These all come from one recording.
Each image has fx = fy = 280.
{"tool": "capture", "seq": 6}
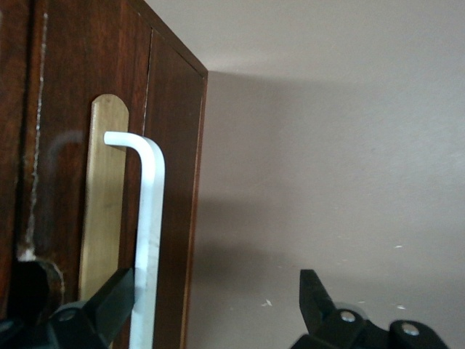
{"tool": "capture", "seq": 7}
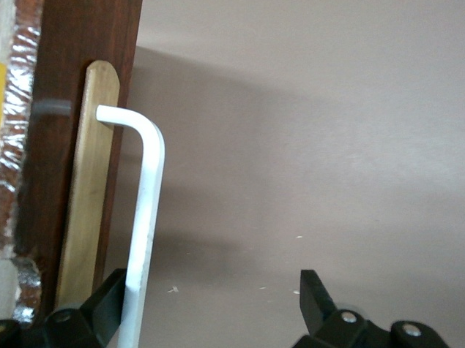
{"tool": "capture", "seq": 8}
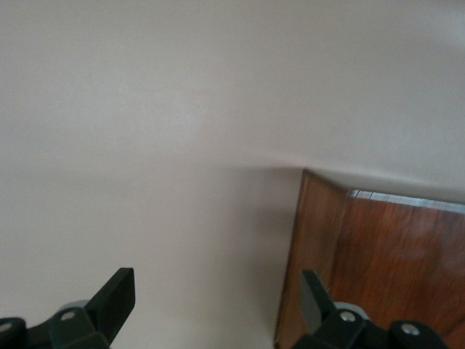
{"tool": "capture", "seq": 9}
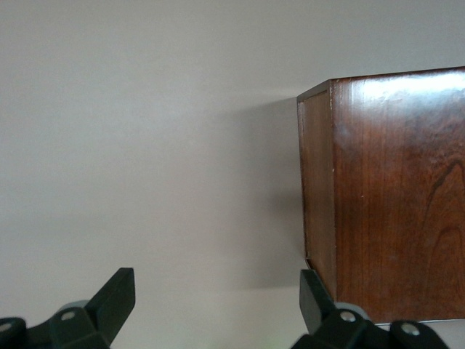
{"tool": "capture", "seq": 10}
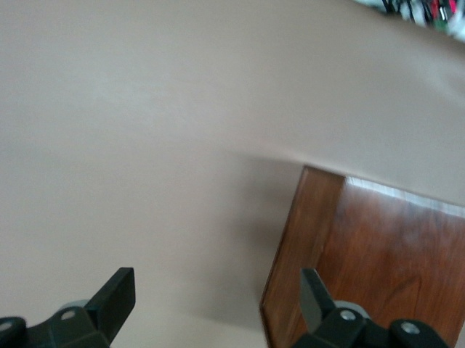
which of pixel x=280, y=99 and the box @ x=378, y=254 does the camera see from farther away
pixel x=280, y=99
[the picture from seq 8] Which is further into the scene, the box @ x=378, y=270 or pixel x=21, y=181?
pixel x=21, y=181
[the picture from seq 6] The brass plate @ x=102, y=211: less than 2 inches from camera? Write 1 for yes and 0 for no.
0
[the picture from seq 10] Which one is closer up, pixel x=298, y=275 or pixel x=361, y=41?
pixel x=298, y=275
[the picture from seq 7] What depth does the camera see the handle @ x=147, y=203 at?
5.1 inches
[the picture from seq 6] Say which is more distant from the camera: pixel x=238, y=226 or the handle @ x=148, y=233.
pixel x=238, y=226
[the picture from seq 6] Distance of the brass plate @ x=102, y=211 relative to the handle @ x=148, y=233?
1.1 inches
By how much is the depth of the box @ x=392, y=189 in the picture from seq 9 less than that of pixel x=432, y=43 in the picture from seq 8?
4.0 inches
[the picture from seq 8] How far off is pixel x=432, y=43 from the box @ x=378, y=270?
15.9 inches
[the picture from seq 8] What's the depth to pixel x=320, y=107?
19.2 inches
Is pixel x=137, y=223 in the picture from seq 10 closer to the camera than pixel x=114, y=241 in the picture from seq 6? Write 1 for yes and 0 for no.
0
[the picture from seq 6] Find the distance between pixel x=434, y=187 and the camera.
9.8 inches
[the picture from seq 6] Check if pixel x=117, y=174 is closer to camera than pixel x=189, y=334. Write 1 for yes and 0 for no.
1
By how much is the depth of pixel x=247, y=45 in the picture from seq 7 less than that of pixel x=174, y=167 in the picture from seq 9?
12.1 inches
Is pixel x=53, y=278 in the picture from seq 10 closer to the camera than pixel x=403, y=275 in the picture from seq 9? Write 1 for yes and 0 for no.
0
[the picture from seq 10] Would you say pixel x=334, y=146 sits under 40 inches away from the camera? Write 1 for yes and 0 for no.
1
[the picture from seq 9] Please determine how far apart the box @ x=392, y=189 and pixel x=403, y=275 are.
4.9 inches
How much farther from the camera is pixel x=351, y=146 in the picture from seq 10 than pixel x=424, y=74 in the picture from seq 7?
13.6 inches
